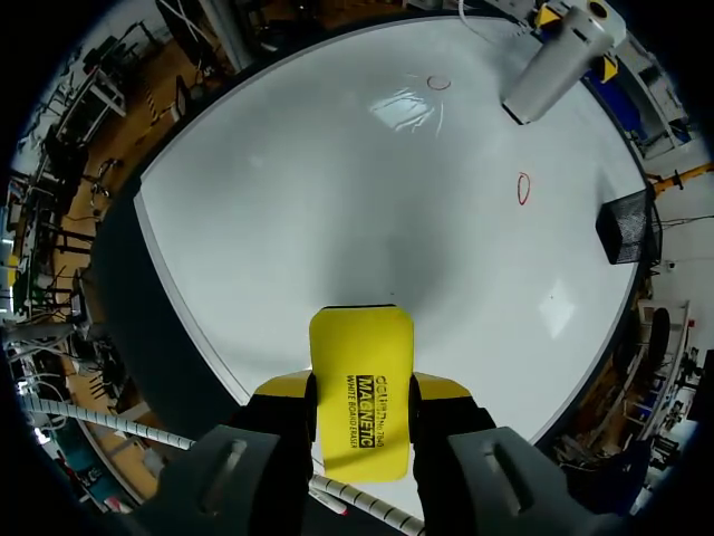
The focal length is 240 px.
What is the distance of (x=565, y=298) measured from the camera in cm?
19.0

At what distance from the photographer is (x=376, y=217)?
7.42 inches

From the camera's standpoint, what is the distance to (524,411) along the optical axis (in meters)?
0.183

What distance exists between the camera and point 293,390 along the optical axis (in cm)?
8.3

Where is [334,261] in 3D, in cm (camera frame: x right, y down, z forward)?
(-2.3, -0.9, 18.6)

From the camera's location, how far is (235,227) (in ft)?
0.607

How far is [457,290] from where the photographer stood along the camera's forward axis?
187mm

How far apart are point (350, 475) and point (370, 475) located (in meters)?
0.010

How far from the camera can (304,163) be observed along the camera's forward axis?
0.621 ft

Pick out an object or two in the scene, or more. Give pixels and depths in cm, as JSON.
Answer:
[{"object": "yellow eraser", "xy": [360, 385], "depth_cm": 9.3}]

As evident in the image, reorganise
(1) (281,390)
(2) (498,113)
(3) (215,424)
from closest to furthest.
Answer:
1. (1) (281,390)
2. (3) (215,424)
3. (2) (498,113)

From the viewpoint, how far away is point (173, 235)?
18.3 centimetres

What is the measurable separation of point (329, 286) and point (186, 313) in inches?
5.80

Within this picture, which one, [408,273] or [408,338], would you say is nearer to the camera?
[408,338]

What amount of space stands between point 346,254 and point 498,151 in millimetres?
194

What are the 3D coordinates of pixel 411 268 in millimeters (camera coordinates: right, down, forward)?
(39, -4, 187)

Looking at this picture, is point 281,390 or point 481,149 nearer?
point 281,390

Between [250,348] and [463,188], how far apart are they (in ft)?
0.781
